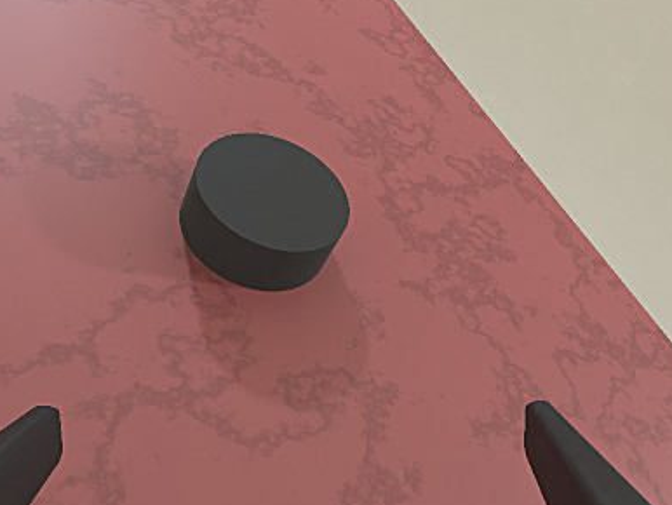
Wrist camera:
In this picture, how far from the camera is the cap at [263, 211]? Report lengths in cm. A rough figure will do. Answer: 23 cm
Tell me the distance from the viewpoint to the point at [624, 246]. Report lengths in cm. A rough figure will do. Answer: 203 cm
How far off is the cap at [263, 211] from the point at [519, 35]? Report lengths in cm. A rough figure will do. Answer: 270 cm
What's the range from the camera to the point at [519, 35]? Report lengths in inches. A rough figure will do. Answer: 106 in
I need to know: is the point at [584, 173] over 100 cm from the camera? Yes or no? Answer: yes
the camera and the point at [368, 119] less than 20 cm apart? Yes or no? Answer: no
